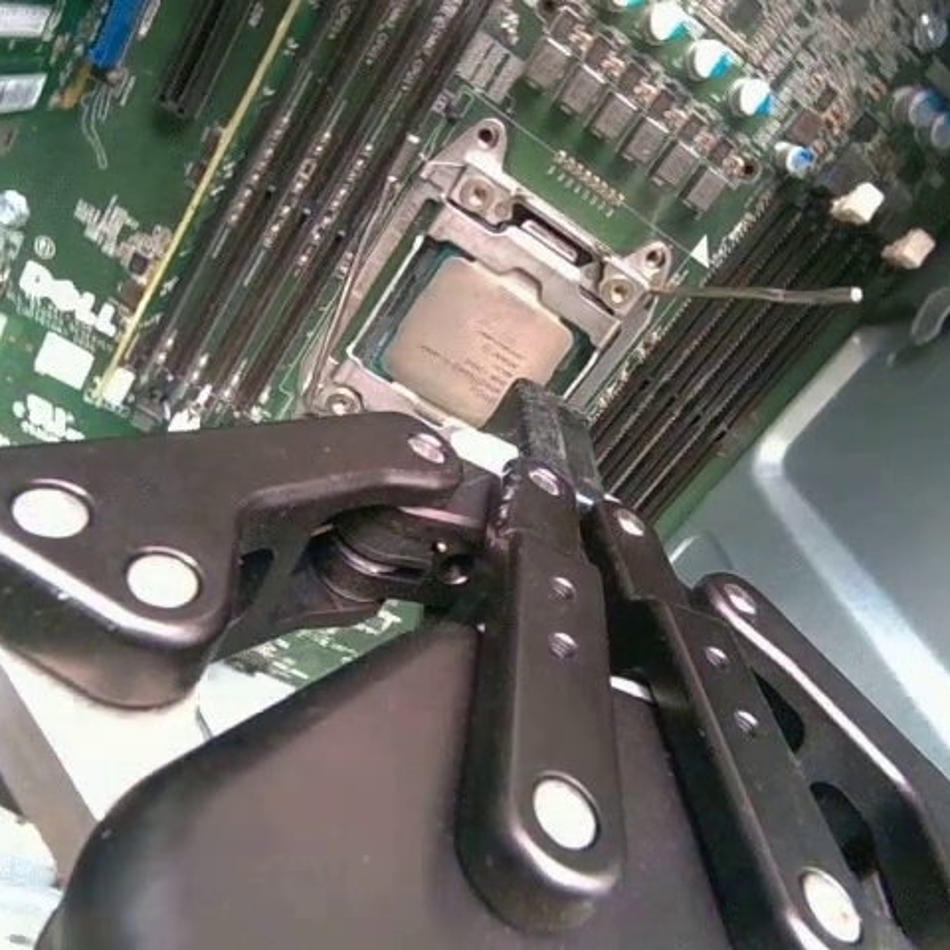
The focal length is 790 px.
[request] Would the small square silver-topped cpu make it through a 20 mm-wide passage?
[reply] no
